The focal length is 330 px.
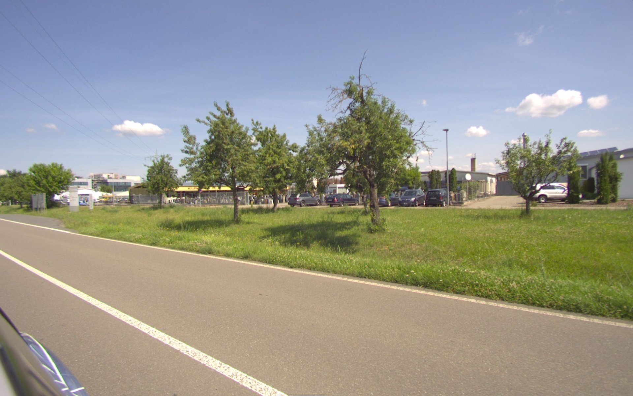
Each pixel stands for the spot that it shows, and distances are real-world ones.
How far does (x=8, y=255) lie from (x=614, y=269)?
15616 mm

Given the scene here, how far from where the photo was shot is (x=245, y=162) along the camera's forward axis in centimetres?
1521

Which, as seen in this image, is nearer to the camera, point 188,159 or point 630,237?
point 630,237

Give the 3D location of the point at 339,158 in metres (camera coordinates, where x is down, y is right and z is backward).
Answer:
(-1.15, 0.86, -10.12)

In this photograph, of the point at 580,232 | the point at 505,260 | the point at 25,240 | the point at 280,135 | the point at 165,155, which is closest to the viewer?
the point at 505,260

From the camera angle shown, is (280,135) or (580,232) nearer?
(580,232)

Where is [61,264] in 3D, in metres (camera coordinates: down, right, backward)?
(1.64, -6.25, -8.21)

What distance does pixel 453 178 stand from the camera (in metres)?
51.2

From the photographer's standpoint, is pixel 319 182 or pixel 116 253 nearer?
pixel 116 253

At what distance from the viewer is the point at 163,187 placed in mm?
32566

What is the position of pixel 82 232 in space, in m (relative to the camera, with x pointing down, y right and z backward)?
(1.78, -11.66, -16.74)

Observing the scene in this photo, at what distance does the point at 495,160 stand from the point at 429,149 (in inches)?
249

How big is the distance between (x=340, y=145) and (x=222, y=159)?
21.4 feet

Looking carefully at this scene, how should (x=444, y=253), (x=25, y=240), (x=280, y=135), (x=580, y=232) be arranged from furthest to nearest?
(x=280, y=135)
(x=25, y=240)
(x=580, y=232)
(x=444, y=253)

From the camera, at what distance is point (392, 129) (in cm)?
1036

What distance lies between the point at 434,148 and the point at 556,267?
4648 mm

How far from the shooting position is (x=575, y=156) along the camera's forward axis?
43.0ft

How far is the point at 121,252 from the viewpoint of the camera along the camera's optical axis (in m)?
10.2

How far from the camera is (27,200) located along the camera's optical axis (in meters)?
53.6

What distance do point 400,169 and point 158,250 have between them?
7.85 meters

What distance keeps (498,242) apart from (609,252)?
2232 mm

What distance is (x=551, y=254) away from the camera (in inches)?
301

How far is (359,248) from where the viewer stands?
1006 centimetres
